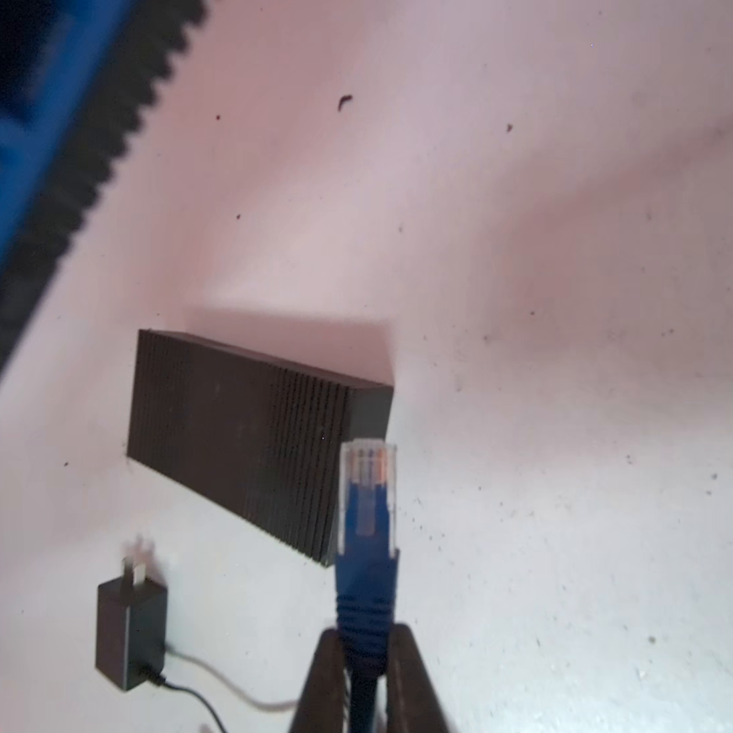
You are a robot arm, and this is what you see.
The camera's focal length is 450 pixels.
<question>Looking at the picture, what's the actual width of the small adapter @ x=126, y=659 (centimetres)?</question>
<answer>3.8 cm</answer>
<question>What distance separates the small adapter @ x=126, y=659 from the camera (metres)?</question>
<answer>0.252 m</answer>
